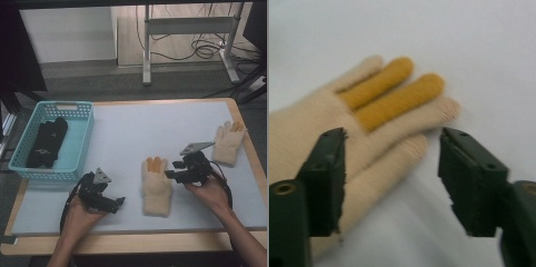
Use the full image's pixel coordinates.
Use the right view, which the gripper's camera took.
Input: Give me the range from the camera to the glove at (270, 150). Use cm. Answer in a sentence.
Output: The glove at (270, 150) appears at a camera distance of 13 cm.
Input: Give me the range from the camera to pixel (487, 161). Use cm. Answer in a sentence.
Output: Pixel (487, 161) appears at a camera distance of 8 cm.
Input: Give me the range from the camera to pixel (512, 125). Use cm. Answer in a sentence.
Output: Pixel (512, 125) appears at a camera distance of 16 cm.
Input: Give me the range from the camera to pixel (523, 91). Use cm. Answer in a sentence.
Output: Pixel (523, 91) appears at a camera distance of 18 cm.
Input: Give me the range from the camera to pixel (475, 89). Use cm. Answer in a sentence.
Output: Pixel (475, 89) appears at a camera distance of 18 cm.
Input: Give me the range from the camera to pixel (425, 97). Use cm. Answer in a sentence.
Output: Pixel (425, 97) appears at a camera distance of 17 cm.
